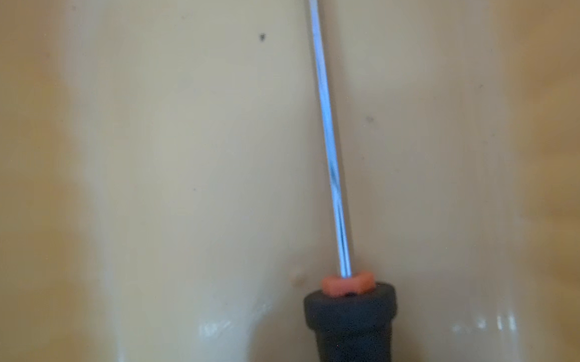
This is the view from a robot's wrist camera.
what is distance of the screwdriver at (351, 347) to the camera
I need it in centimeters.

8.7 centimeters

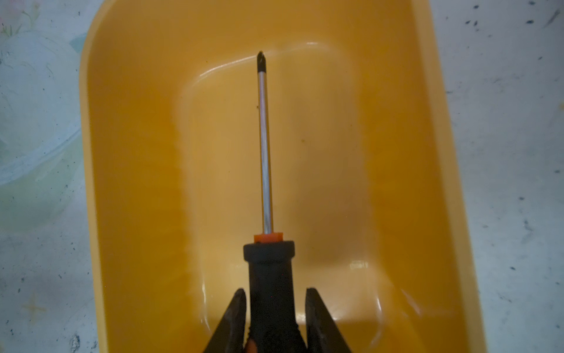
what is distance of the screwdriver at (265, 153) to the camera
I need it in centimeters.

10.0 centimeters

